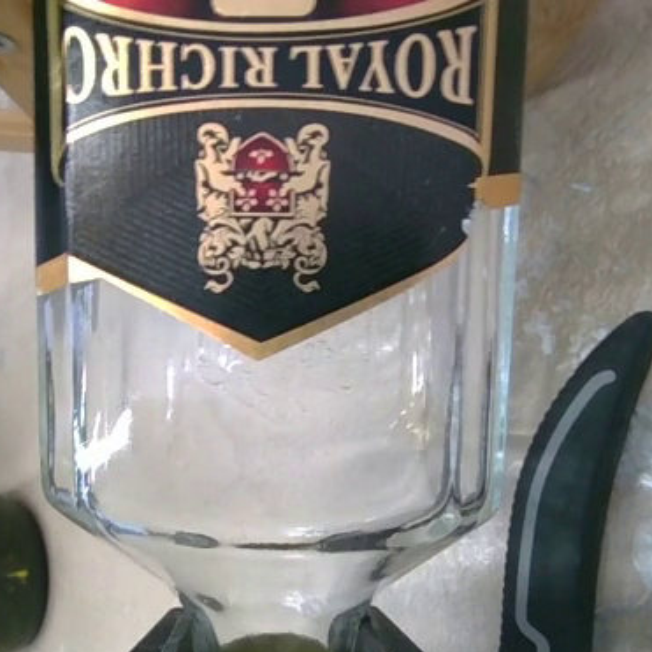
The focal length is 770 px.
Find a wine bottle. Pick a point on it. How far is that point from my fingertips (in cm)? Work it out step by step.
Where the fingertips would meet: at (275, 620), depth ≈ 14.6 cm
Wine bottle: at (275, 441), depth ≈ 9.3 cm
Ahead = object depth − fingertip depth = 9.3 − 14.6 = -5.3 cm
Right of the fingertips ≈ 0.1 cm
Down from the fingertips ≈ -3.5 cm
Total distance = √(ahead² + right² + down²) = √((-5.3)² + 0.1² + (-3.5)²) = 6.4 cm
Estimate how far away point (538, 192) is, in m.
0.164
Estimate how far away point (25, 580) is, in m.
0.306
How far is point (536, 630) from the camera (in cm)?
15.0
